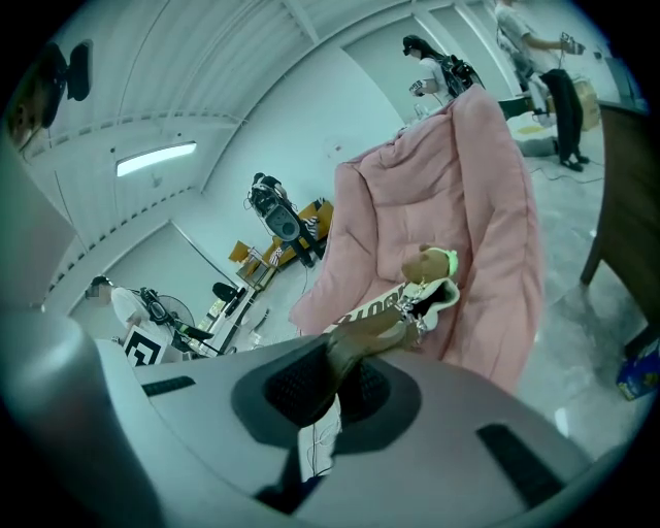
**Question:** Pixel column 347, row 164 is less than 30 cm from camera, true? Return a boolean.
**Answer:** False

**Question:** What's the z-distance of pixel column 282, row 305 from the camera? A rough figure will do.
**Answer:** The depth is 209 cm.

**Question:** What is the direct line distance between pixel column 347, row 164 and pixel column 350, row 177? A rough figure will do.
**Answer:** About 8 cm apart.

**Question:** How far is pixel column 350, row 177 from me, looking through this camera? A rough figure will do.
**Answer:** Somewhere near 60 cm.

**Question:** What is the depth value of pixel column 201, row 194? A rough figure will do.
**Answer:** Pixel column 201, row 194 sits about 288 cm away.

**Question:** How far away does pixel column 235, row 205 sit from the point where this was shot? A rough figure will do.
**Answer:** Somewhere near 300 cm.

